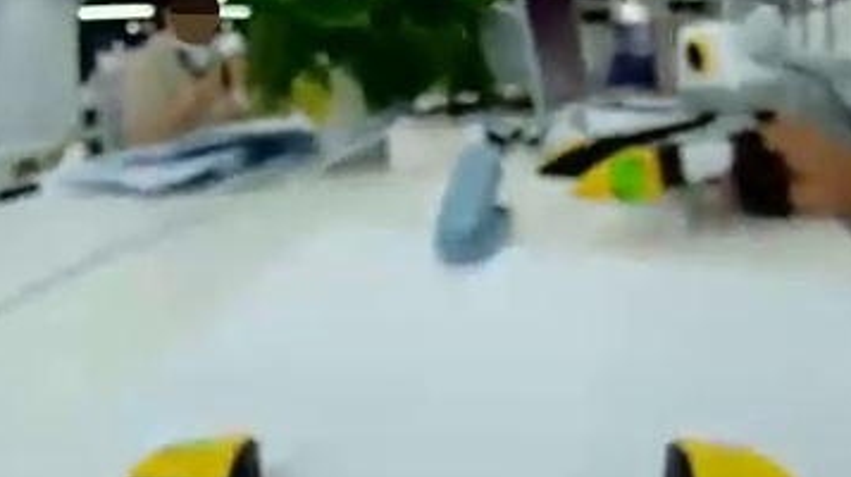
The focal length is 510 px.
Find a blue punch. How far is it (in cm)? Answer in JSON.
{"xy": [473, 220], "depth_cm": 23.2}
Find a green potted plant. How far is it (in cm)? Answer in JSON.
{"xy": [363, 22], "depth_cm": 43.5}
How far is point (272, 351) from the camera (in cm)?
18.0
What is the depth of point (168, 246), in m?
0.303
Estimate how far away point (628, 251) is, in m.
0.272
